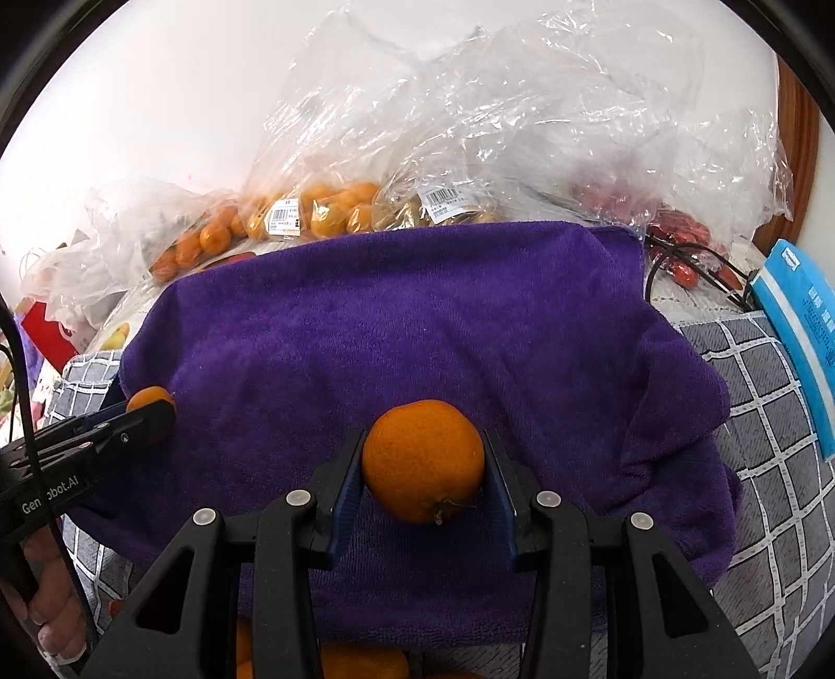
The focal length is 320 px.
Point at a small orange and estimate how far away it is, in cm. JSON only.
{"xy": [215, 239], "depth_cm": 30.2}
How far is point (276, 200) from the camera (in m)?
0.28
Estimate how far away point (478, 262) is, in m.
0.20
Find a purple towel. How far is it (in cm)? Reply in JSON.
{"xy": [528, 326], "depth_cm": 17.0}
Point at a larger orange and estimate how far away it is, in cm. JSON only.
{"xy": [421, 451], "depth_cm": 9.3}
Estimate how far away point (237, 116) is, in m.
0.26
